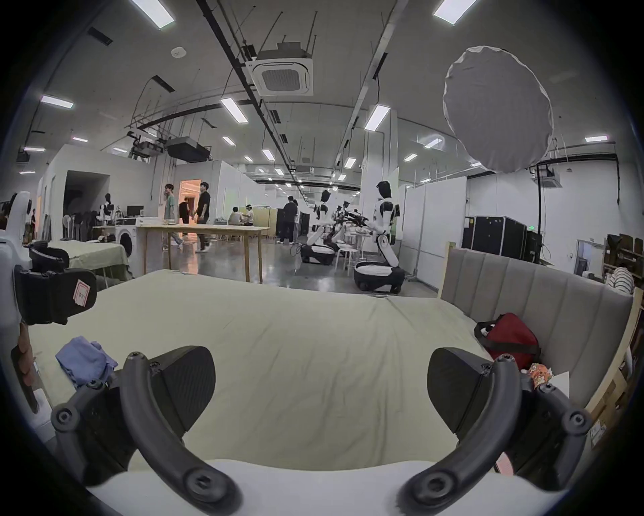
> Tell me the distance from the viewpoint to the surface at (332, 97). Tell me briefly.
Depth: 4.65 m.
> Is it the surface at (322, 201) or the surface at (312, 280) that's farther from the camera? Tell me briefly.
The surface at (322, 201) is the more distant one.
> How much distance separates the camera from the surface at (390, 253)? Tell me briefly.
Roughly 2.55 m.
> What's the depth to the surface at (266, 369)? Tell me briefly.
It's about 0.44 m away.
> Length of the straight line joining the surface at (312, 280) and the surface at (380, 421)? Tell me briefly.
My estimate is 2.63 m.
> Tell me the distance from the viewpoint to the surface at (380, 421). Tell me briefly.
I'd say 0.29 m.
